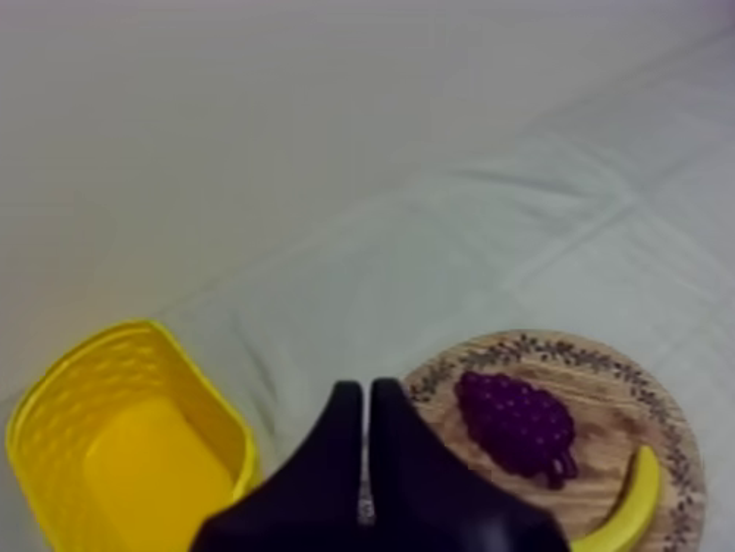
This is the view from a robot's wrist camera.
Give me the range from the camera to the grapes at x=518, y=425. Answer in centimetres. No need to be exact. 46 cm from the camera.
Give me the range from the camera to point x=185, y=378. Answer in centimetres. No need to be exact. 48 cm from the camera.
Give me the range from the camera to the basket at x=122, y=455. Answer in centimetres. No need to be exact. 52 cm from the camera.
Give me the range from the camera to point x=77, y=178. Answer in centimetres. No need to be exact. 49 cm from the camera.
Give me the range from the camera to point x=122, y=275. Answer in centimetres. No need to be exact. 58 cm from the camera.
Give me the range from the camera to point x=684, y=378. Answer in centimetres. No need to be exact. 51 cm from the camera.
